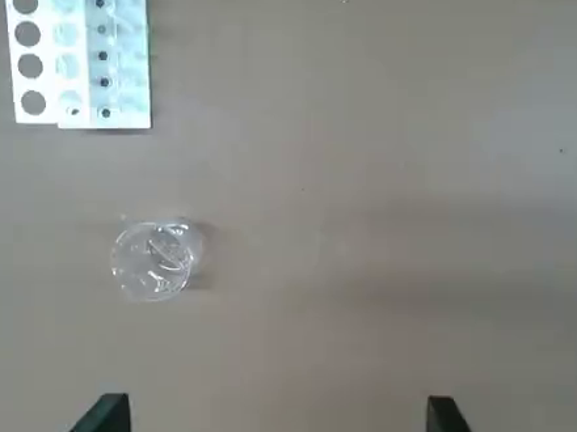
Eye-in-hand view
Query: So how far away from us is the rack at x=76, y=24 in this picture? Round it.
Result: around 48 cm
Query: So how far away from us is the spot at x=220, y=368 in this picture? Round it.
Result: around 61 cm
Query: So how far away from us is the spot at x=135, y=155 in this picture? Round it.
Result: around 58 cm
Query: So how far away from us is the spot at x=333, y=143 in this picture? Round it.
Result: around 58 cm
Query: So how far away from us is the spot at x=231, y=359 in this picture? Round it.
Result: around 60 cm
